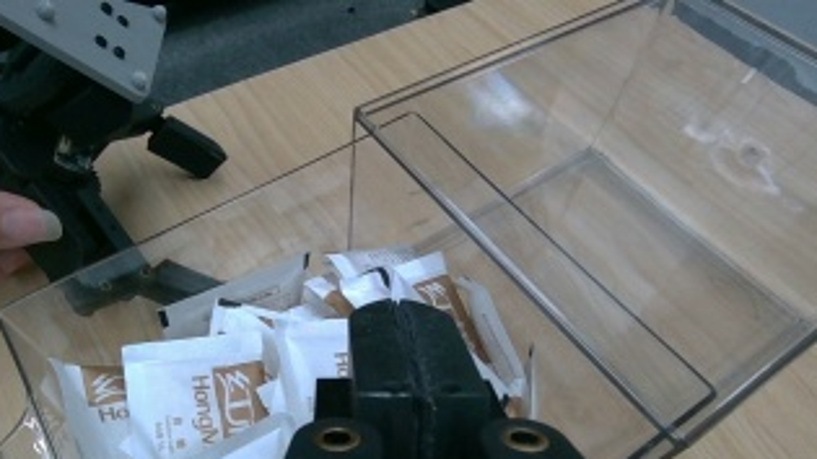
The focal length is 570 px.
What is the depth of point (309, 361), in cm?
20.4
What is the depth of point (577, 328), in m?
0.16
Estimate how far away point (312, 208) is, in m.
0.24
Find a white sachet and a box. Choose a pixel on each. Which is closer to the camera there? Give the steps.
White sachet: at (195, 377), depth ≈ 20.0 cm
Box: at (639, 169), depth ≈ 34.4 cm
Compare the depths: 20.0 < 34.4
Closer: white sachet
